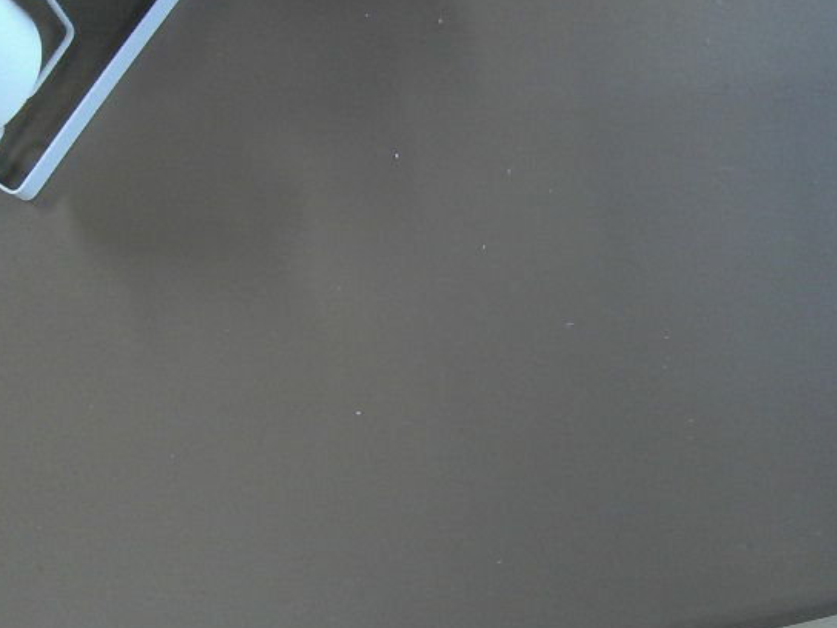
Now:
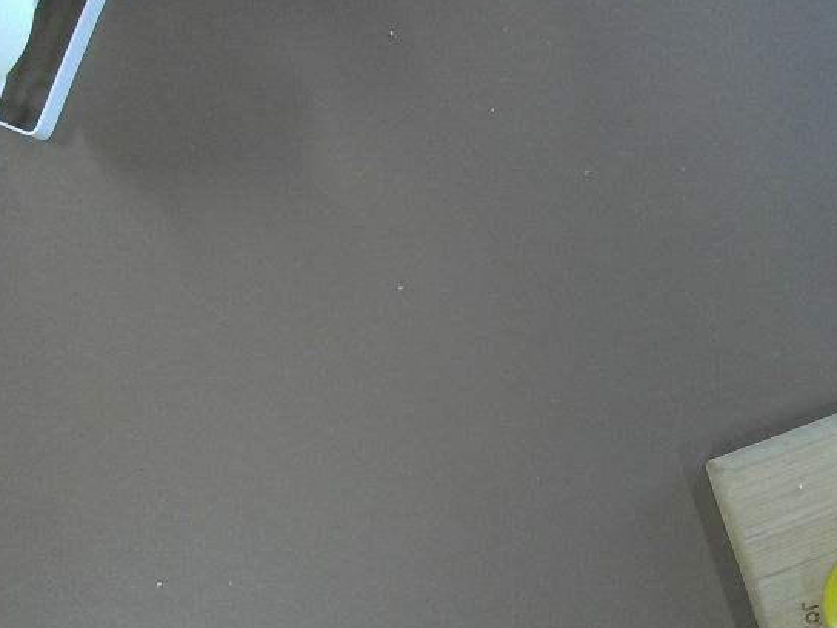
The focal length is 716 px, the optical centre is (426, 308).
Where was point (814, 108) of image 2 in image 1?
[806, 300]
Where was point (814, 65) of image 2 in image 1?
[810, 257]
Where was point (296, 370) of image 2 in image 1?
[233, 480]
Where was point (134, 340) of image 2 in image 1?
[69, 419]
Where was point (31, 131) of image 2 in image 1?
[15, 190]
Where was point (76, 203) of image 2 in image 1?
[43, 268]
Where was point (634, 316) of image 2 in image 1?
[598, 482]
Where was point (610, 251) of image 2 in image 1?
[582, 409]
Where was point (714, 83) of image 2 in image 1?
[709, 259]
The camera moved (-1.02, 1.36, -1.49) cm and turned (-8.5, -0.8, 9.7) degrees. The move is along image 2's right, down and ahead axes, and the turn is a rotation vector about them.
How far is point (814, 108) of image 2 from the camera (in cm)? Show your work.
Match in image 1: (806, 300)
Lens distortion: small
With the camera's turn undone = (806, 300) rotated by (8.5, 0.8, -9.7) degrees = (810, 126)
Shift in y = 126 - 108 = 18 px
Pixels from centre = 126 - 308 = -182 px
Depth = (focal length × move down - pixels from centre × move ahead) / shift = (716 × 1.36 - (-182) × (-1.49)) / 18 = (973.76 - 271.18) / 18 = 702.58 / 18 = 39.0 cm
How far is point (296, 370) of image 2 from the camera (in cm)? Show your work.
Match in image 1: (233, 480)
Lens distortion: small
With the camera's turn undone = (233, 480) rotated by (8.5, 0.8, -9.7) degrees = (271, 399)
Shift in y = 399 - 370 = 29 px
Pixels from centre = 399 - 308 = 91 px
Depth = (focal length × move down - pixels from centre × move ahead) / shift = (716 × 1.36 - 91 × (-1.49)) / 29 = (973.76 - (-135.59)) / 29 = 1109.35 / 29 = 38.3 cm
